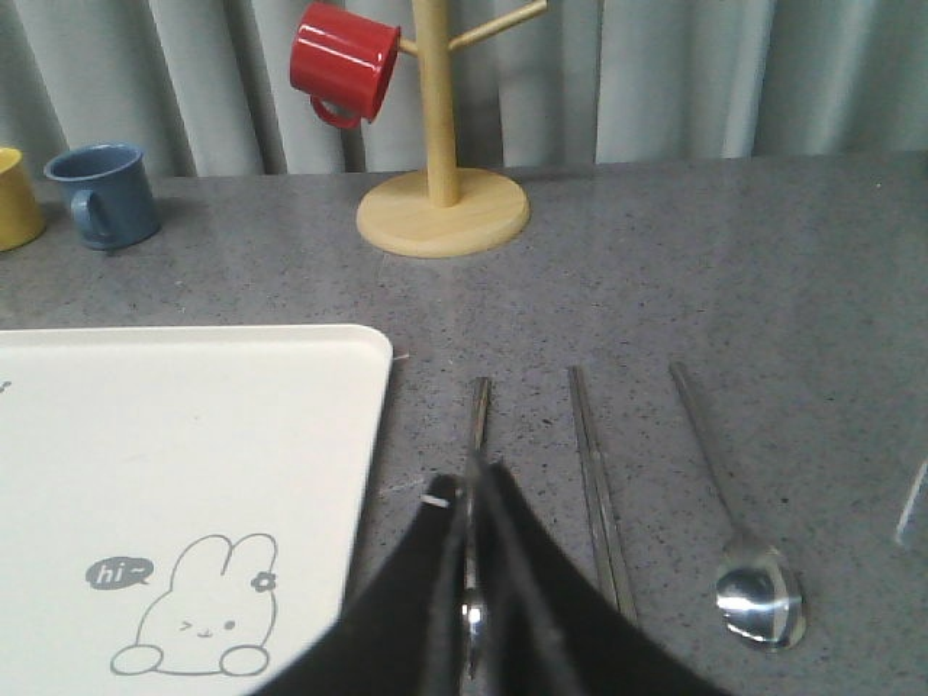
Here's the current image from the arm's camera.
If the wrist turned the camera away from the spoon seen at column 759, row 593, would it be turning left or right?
left
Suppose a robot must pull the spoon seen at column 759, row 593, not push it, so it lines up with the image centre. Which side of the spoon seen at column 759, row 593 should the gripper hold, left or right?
left
